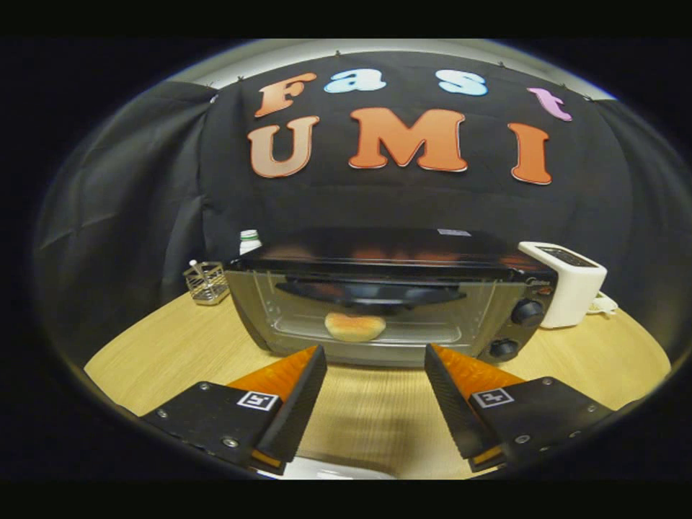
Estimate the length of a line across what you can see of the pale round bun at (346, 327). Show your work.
Physical size ≈ 6.9 cm
Opposite edges: (324, 325), (382, 331)
Size in the image = √((382 − 324)² + (331 − 325)²) = 58 px
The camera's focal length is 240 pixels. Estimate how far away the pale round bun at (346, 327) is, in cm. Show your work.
Distance from the camera = focal length × physical size / size in the image = 240 × 6.9 / 58 = 28.6 cm
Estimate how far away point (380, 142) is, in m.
0.64
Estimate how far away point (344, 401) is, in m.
0.26
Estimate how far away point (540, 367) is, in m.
0.27
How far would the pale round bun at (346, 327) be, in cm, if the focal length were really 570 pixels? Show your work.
Distance from the camera = focal length × physical size / size in the image = 570 × 6.9 / 58 = 67.8 cm
